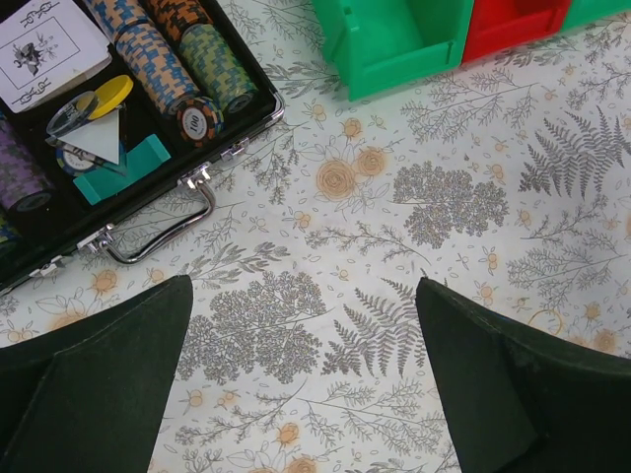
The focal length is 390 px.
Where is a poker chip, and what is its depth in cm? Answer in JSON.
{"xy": [200, 117], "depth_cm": 32.9}
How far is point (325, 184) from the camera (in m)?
0.381
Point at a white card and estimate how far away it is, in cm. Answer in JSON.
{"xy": [49, 43], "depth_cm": 31.6}
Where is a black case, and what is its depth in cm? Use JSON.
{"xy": [66, 226], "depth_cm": 31.5}
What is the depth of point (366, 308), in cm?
38.3
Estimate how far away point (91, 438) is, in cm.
8.2
